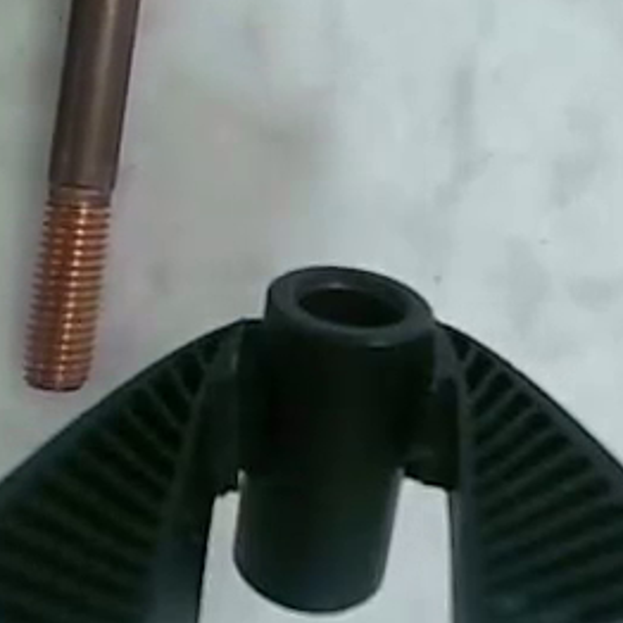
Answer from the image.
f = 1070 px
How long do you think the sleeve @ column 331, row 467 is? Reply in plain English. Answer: It's 1.6 inches long.
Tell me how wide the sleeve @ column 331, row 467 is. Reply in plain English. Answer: Close to 0.8 inches.
